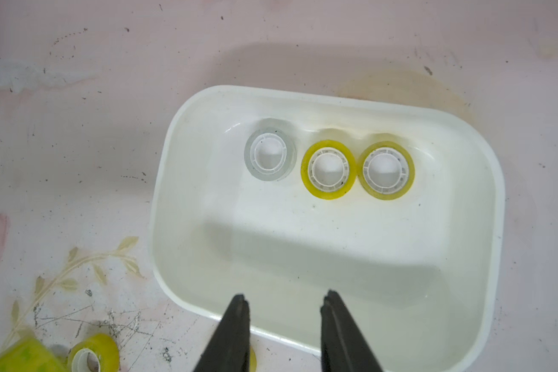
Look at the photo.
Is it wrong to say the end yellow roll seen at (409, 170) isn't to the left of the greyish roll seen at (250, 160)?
no
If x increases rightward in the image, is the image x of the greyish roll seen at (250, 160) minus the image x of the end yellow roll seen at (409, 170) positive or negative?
negative
